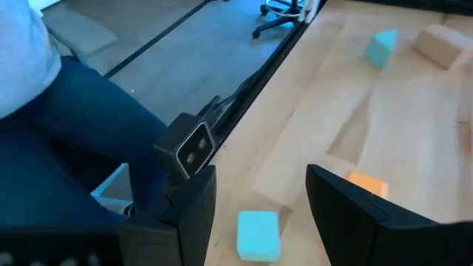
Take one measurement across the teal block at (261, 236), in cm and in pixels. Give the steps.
Actual size ≈ 2.9 cm
Edge pixels: (237, 236), (278, 236)
Size in the image = 278 - 237 = 41 px
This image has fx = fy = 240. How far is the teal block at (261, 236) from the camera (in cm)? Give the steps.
Depth = focal length × actual size / size in the image = 240 × 2.9 / 41 = 17.0 cm
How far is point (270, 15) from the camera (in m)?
2.053
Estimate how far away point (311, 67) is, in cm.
33.0
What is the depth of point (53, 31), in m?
0.599
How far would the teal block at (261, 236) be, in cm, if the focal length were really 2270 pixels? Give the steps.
Depth = focal length × actual size / size in the image = 2270 × 2.9 / 41 = 160.6 cm
